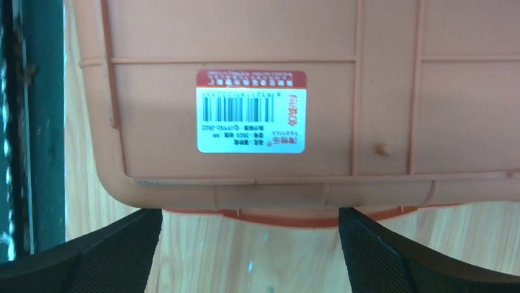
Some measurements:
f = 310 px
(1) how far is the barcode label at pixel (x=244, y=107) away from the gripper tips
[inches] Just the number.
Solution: 2.4
